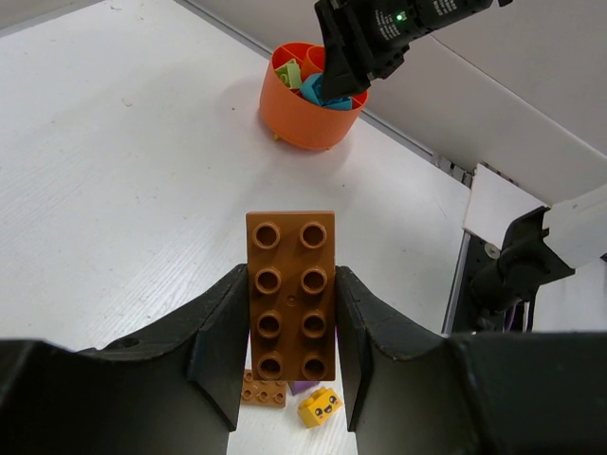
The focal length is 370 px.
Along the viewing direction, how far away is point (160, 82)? 0.541 m.
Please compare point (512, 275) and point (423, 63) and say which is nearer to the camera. Point (512, 275).
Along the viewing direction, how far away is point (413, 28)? 0.344 m.
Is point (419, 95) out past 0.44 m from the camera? Yes.
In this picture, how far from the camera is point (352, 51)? 0.385 m.
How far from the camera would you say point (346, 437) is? 0.371 m.
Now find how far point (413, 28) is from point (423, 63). 0.340 m.
